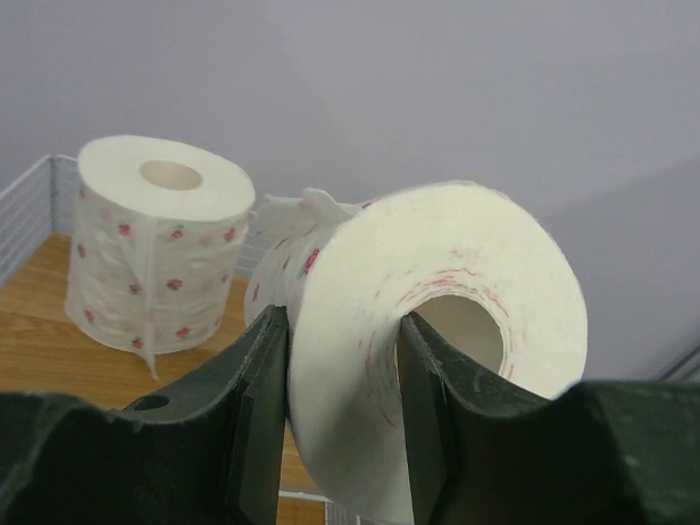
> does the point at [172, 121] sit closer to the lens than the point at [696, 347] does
Yes.
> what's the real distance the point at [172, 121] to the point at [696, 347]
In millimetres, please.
roughly 883 millimeters
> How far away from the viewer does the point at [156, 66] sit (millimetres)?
About 422 millimeters from the camera.
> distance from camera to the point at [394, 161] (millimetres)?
That's 508 millimeters.
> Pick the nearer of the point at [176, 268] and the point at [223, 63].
The nearer one is the point at [176, 268].
